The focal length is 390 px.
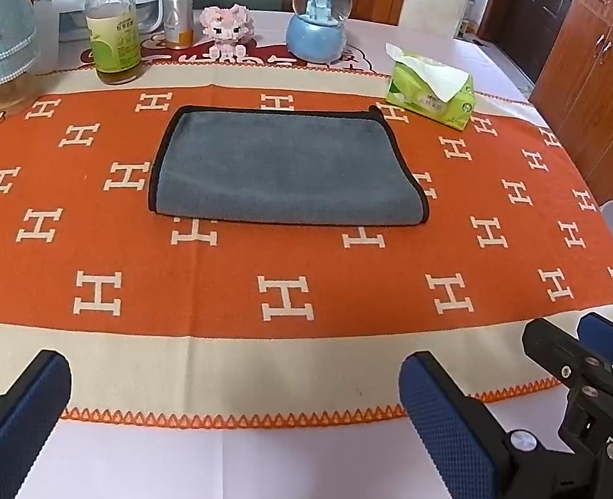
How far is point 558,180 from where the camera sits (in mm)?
558

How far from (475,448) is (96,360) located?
30.6 centimetres

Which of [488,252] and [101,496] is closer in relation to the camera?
[101,496]

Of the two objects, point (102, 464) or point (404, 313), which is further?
point (404, 313)

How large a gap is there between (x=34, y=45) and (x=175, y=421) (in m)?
0.525

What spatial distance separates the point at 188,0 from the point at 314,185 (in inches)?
15.67

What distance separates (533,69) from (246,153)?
3085 mm

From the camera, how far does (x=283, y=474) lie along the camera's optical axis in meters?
0.272

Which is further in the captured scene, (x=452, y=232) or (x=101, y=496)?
(x=452, y=232)

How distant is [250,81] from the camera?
0.552 metres

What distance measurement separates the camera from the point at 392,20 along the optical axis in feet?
2.608

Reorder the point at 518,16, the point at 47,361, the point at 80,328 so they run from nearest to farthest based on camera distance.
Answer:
the point at 47,361 < the point at 80,328 < the point at 518,16

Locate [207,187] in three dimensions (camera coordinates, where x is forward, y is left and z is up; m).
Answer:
(0.389, 0.100, 0.063)

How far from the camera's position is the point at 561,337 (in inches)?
5.91

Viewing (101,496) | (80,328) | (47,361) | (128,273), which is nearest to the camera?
(47,361)

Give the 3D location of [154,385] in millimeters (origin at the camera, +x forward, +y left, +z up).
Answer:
(290, 120, -113)

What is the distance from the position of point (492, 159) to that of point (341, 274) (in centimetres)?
34.0

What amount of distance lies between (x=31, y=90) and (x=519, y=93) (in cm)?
92.2

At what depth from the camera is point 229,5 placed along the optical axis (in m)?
0.771

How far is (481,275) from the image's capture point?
16.38 inches

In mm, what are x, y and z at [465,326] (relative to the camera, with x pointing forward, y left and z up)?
(376, -165, -77)

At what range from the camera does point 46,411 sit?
8.3 centimetres

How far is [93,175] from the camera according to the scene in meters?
0.401
